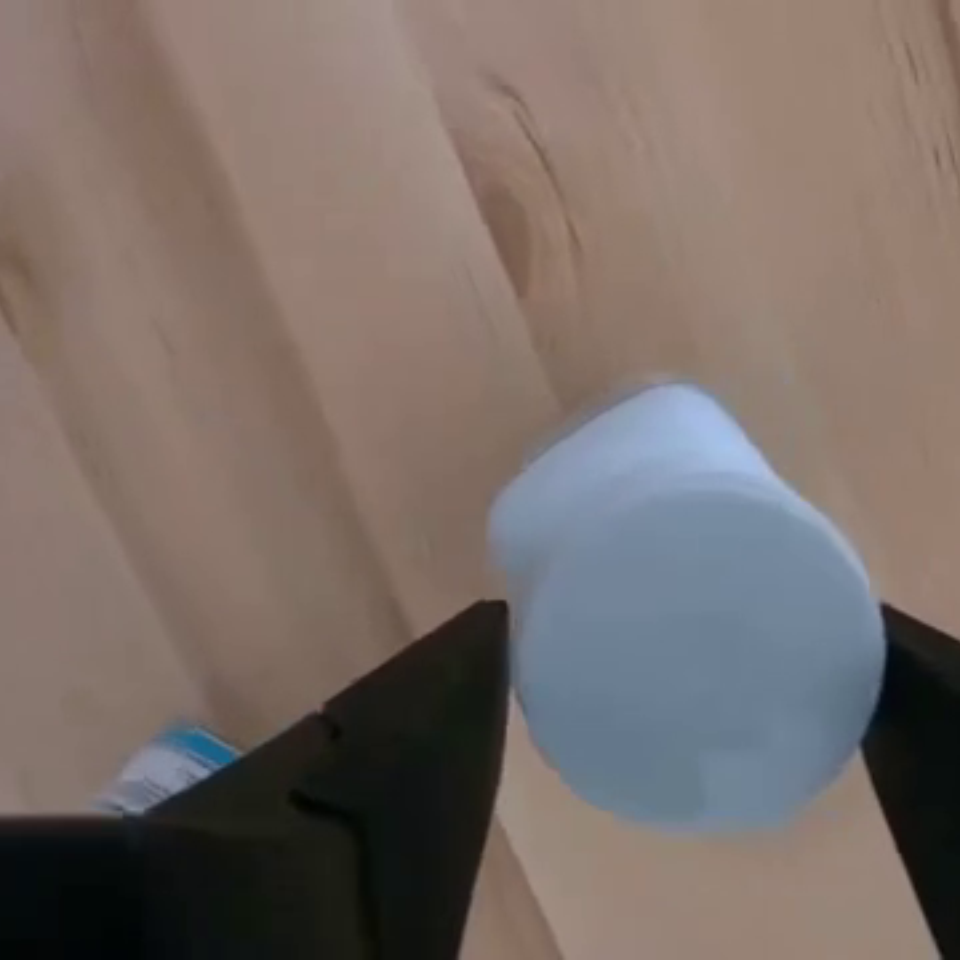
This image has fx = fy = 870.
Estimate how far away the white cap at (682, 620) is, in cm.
9.1
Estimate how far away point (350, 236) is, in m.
0.162
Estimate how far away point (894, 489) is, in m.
0.172
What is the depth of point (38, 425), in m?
0.168
